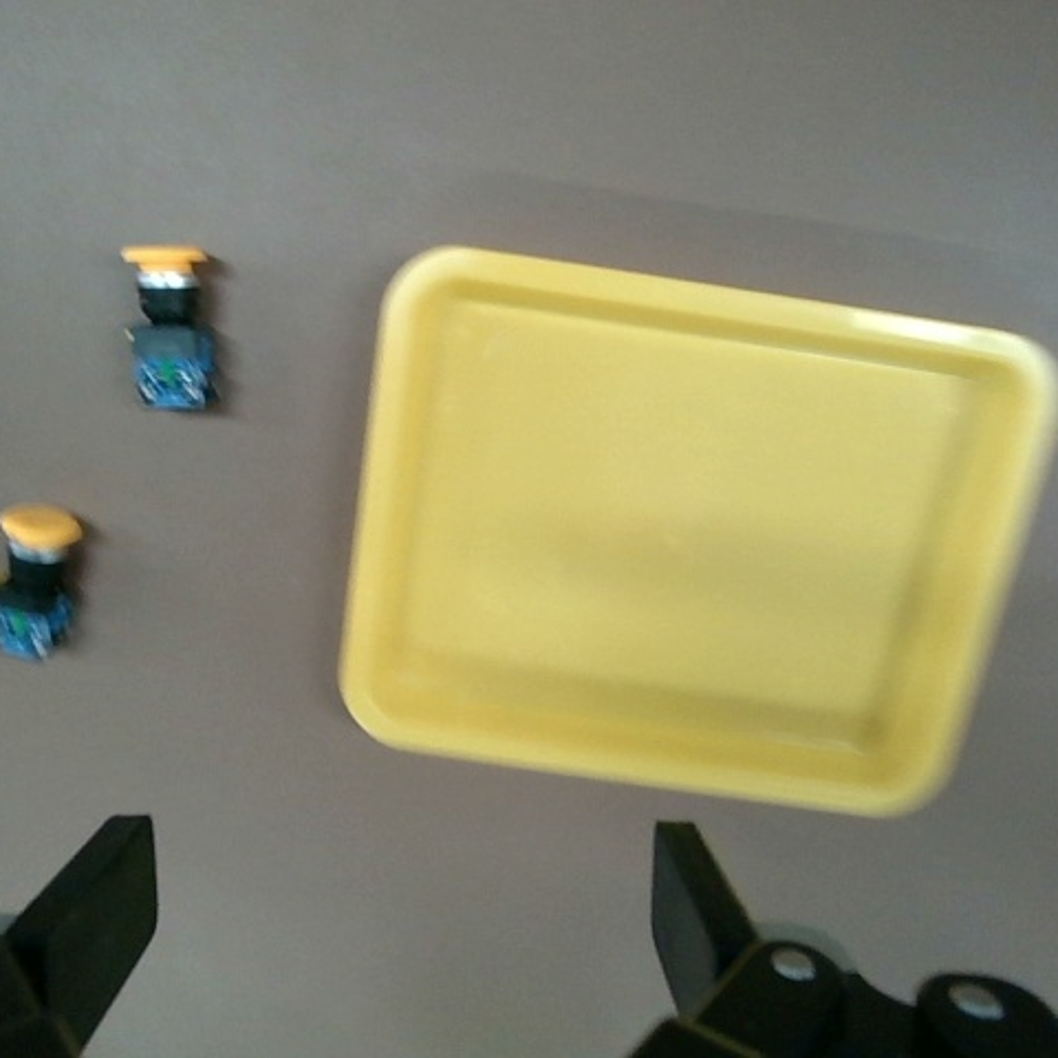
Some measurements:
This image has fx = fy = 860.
The breadth of the yellow tray is about 13.2 in.
